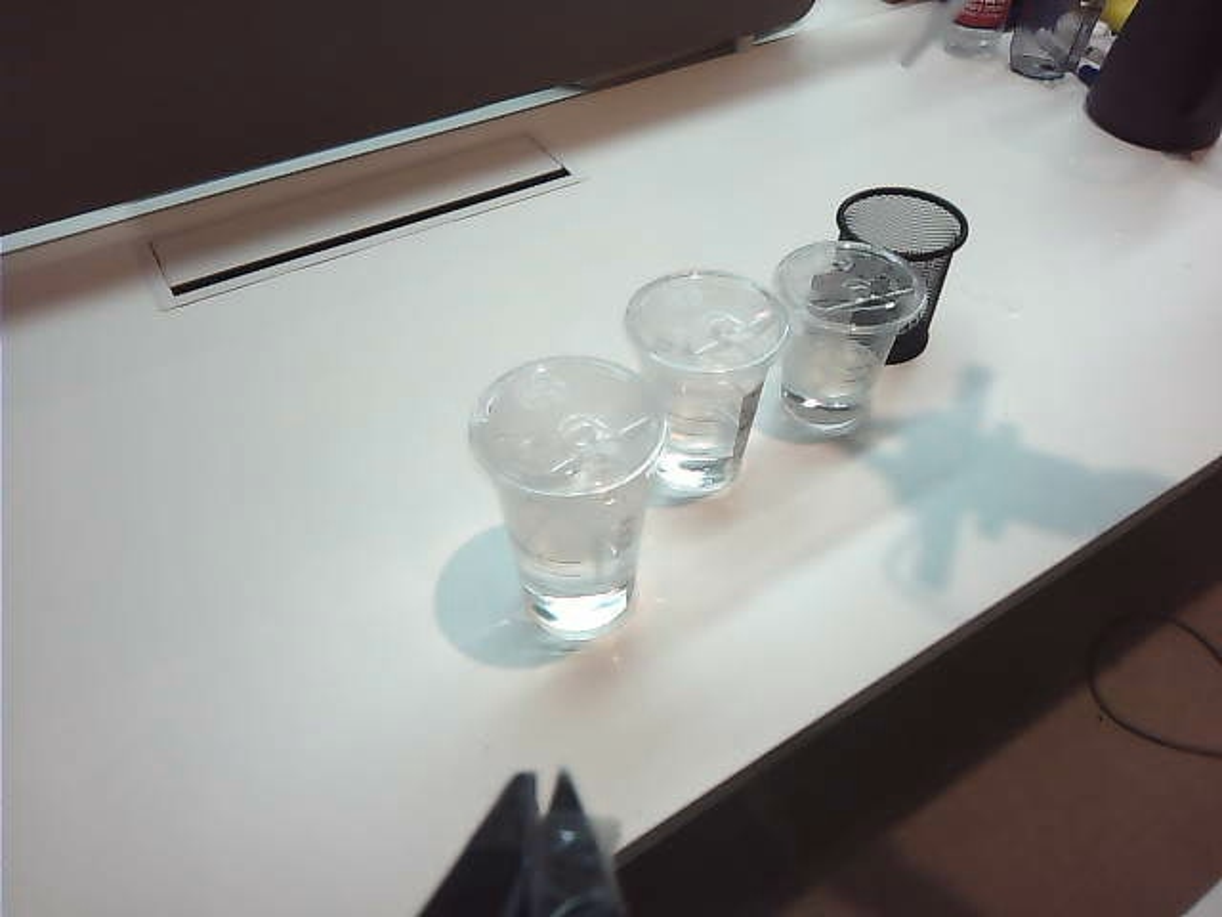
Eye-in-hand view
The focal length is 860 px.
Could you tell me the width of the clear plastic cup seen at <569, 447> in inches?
3.1 in.
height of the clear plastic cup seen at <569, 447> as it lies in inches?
5.9 in.
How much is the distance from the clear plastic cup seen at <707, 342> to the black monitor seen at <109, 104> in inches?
22.5 in.
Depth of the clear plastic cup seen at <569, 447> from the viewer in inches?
15.9 in.
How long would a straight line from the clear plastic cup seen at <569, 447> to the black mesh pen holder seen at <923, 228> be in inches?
14.9 in.
